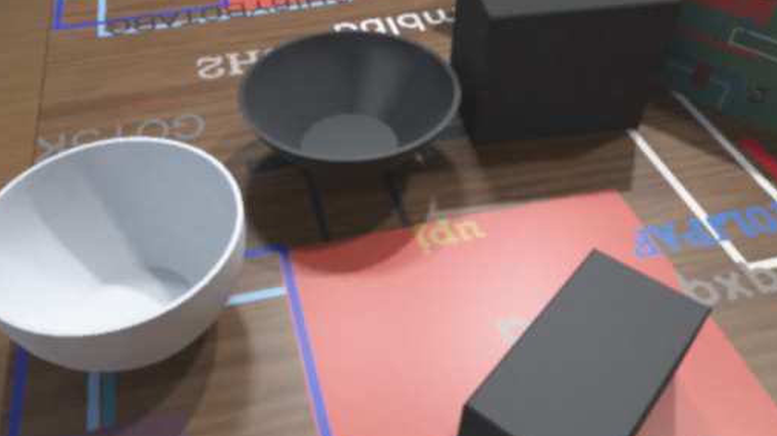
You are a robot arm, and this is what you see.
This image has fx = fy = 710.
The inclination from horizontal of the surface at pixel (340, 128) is 0°.
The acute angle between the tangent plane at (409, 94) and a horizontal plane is 51°.
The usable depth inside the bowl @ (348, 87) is 0.029 m.
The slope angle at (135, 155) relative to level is 86°.
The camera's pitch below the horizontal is 46°.
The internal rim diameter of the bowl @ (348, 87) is 0.083 m.
